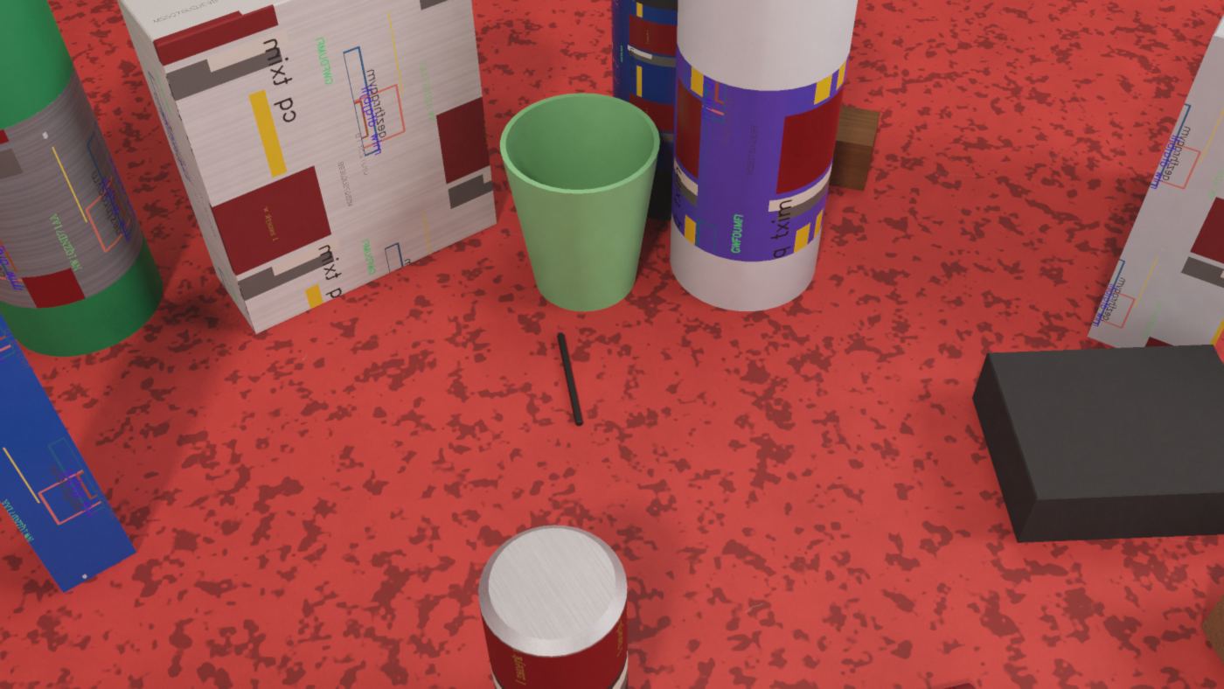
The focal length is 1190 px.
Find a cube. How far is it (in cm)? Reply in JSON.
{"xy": [853, 148], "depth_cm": 74.2}
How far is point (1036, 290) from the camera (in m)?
0.703
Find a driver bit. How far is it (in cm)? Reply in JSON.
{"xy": [570, 379], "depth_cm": 65.6}
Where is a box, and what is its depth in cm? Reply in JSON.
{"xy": [1106, 441], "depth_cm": 58.0}
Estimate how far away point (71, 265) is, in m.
0.634
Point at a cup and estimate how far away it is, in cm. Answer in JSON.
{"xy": [581, 224], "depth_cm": 63.2}
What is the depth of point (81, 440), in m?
0.637
